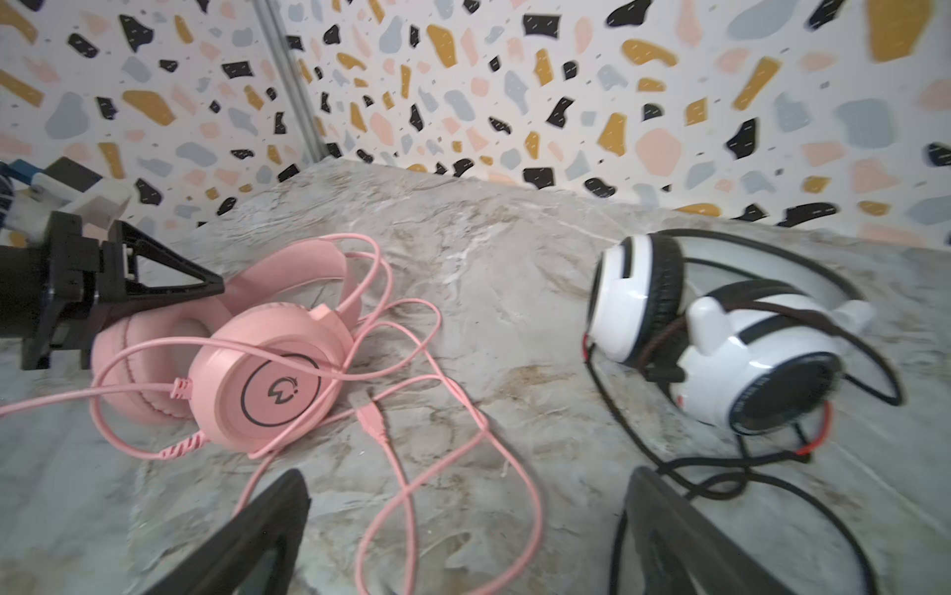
the white-and-black headphones at pixel 731,335 side relative to gripper (left/right) - Right
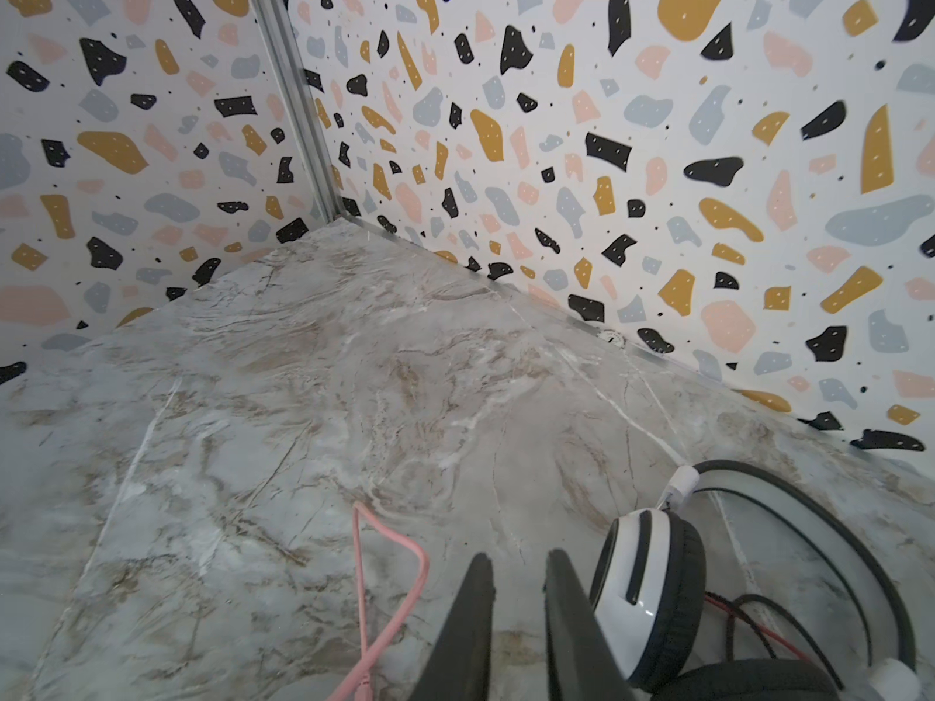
the white earcup at pixel 647,577 side relative to gripper (left/right) - Right
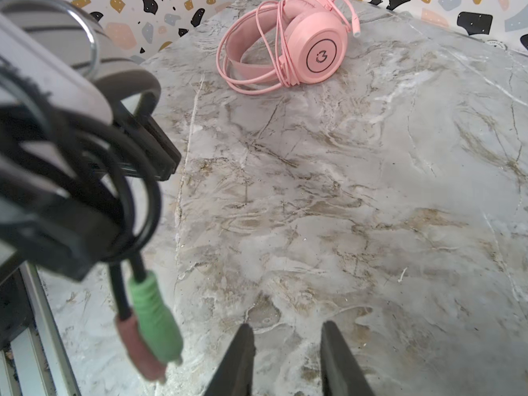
the pink headphones at pixel 295,40 side relative to gripper (left/right) - Right
